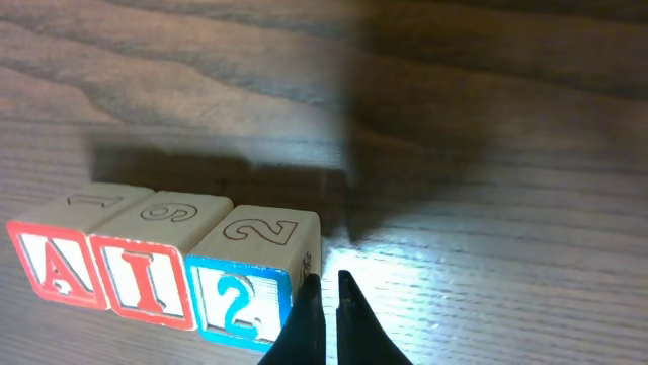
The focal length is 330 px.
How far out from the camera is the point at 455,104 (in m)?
0.085

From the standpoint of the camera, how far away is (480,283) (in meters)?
0.102

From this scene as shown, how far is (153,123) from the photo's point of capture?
0.108 meters

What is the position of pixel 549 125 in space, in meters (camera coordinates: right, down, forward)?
(0.057, -0.014, 0.081)

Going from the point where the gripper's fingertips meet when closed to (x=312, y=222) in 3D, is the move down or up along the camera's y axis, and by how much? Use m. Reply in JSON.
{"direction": "up", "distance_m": 0.022}

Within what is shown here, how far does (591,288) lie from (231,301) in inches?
4.07

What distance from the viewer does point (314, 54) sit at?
8.8cm

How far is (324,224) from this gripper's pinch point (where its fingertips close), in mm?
24

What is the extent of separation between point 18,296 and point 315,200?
0.557 ft

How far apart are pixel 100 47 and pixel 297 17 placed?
0.065 m

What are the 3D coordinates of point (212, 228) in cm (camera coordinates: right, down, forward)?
(-3.3, 1.4, 9.9)

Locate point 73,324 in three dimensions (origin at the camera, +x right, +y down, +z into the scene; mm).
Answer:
(-124, 72, 163)

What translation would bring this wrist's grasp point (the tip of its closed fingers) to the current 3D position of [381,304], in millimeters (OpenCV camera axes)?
(21, 8, 20)

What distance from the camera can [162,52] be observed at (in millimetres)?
98

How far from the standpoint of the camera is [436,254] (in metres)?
0.102

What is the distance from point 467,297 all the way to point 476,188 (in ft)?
0.126

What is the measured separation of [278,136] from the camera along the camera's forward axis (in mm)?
99

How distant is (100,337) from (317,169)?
0.148m

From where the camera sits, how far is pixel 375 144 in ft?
0.306

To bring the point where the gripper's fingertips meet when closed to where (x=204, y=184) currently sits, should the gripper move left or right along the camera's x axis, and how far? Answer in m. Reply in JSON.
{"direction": "left", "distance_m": 0.040}

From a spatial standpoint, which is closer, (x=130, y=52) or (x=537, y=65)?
(x=537, y=65)

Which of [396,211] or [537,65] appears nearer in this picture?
[537,65]

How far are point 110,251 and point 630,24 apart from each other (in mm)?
138

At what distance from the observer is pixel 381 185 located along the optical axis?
0.098m

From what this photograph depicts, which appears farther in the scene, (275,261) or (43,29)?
(43,29)
